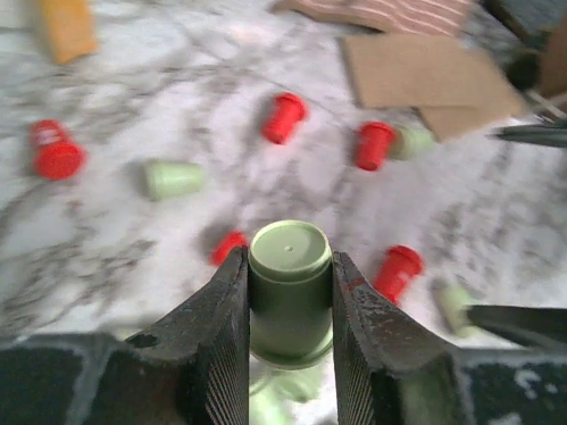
What distance separates the surface at (236, 105) from the camera? Answer in a sentence.
I'd say 440 mm.
Say the depth of the surface at (163, 84). Tell me briefly.
Maybe 430 mm.
Camera-to-surface at (125, 111) range? Tell me briefly.
About 408 mm from the camera.
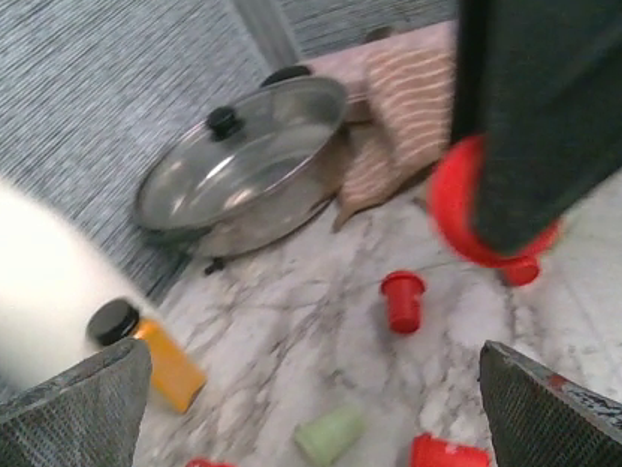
What distance separates the surface at (97, 345) from the camera? Answer in a sentence.
I'd say 462 mm.
Say the depth of the surface at (322, 246). Tell me briefly.
Maybe 594 mm.
Camera-to-surface at (411, 350) range? Tell me briefly.
About 439 mm from the camera.
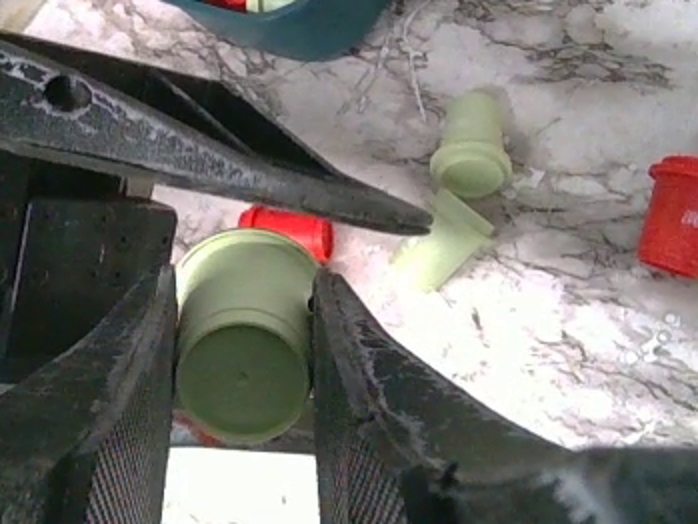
What distance separates the surface at (129, 331) from the camera? Answer in a sentence.
I'd say 109 mm.
Say the depth of the surface at (293, 503). Tell me briefly.
Maybe 370 mm.
Camera-to-surface at (473, 311) range? Tell me briefly.
About 365 mm from the camera.
